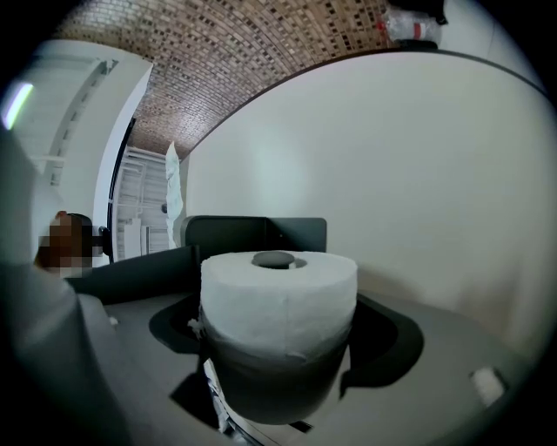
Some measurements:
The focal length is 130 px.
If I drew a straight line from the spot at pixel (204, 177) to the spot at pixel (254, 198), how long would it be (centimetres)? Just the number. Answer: 19.9
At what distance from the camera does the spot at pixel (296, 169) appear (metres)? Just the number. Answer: 0.148
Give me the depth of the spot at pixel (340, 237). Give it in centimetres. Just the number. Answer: 12.4
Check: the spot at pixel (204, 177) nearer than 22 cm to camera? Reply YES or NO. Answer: NO
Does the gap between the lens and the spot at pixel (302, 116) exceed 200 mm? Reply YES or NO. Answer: NO
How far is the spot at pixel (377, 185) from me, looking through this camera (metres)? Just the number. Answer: 0.101
